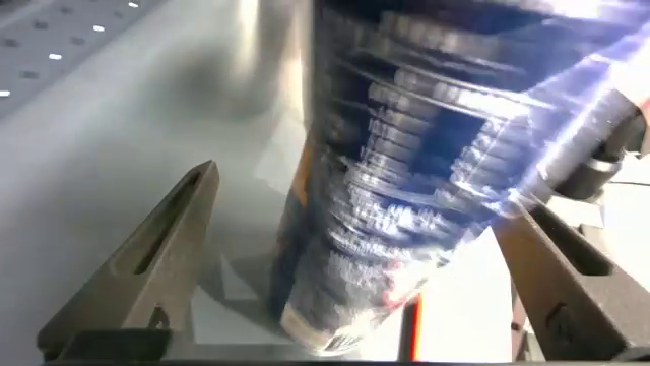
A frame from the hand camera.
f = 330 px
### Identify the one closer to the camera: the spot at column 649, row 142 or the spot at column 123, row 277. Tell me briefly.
The closer one is the spot at column 123, row 277.

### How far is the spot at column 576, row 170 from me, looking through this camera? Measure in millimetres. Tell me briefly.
470 mm, roughly.

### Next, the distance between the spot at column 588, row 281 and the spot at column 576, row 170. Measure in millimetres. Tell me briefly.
Straight line: 503 mm.

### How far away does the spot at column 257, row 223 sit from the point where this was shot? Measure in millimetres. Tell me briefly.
It's roughly 215 mm from the lens.

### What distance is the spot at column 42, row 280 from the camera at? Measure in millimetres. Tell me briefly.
Approximately 172 mm.

